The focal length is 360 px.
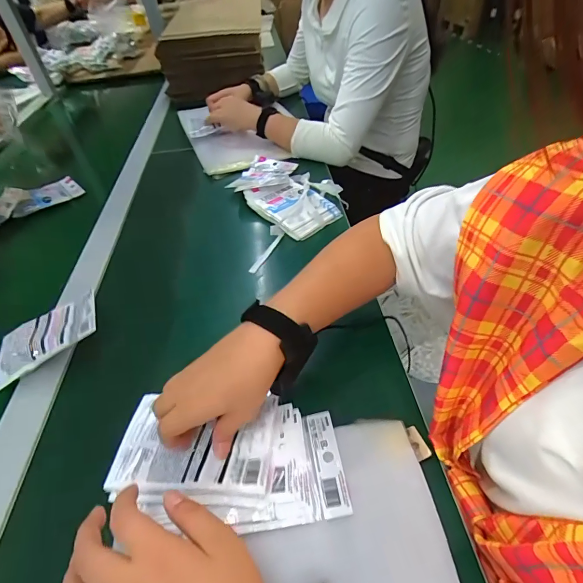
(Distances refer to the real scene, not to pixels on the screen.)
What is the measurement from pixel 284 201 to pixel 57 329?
0.394 metres

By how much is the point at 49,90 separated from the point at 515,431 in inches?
66.14

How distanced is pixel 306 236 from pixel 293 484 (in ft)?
1.263

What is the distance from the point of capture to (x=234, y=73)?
3.253ft

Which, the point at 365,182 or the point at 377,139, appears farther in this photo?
the point at 365,182

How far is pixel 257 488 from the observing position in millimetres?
302

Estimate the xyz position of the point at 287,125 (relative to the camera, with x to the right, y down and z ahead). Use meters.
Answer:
(-0.009, -0.360, 0.781)

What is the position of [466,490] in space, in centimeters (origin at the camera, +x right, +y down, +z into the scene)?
(15.2, 17.2, 31.1)

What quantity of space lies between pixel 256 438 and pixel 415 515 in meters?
0.149

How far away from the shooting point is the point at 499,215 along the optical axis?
10.47 inches

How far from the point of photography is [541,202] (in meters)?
0.238

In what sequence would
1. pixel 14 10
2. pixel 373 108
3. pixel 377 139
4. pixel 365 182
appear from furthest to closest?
1. pixel 14 10
2. pixel 365 182
3. pixel 377 139
4. pixel 373 108

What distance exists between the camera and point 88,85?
1377 millimetres

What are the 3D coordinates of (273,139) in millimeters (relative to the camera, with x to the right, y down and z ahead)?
(-40, -338, 798)

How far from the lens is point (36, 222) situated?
0.732m

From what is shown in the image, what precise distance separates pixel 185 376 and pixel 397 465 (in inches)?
8.16

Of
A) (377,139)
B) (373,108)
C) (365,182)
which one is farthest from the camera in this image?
(365,182)

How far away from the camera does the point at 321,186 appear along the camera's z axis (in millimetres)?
663

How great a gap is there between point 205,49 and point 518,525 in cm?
121.0

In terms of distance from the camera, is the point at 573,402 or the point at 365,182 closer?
the point at 573,402

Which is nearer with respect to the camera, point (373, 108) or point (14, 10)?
point (373, 108)

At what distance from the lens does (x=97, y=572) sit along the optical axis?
0.224 m

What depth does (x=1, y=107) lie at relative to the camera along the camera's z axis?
40.50 inches
